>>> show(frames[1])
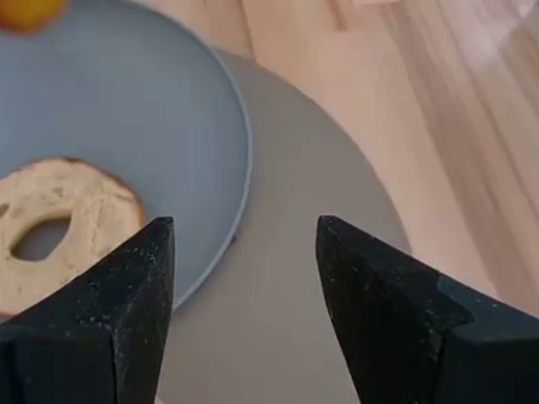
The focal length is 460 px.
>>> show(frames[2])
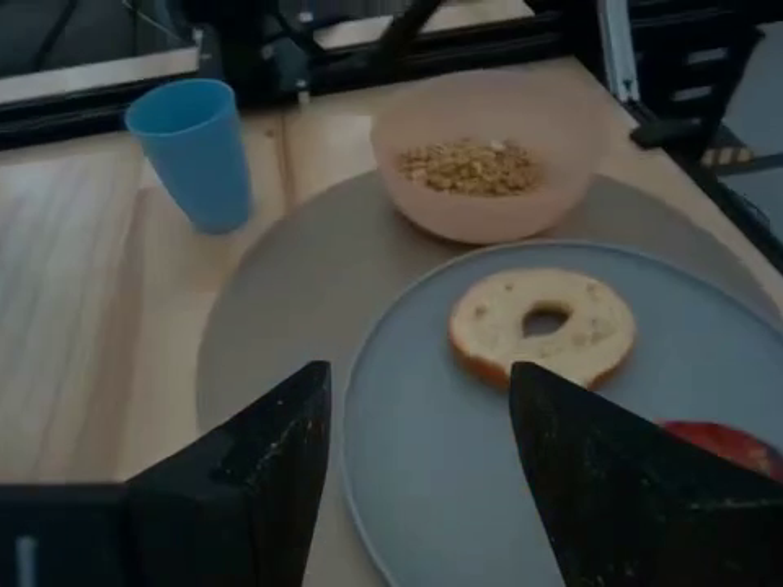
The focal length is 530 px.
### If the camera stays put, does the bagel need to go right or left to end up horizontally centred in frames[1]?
Right

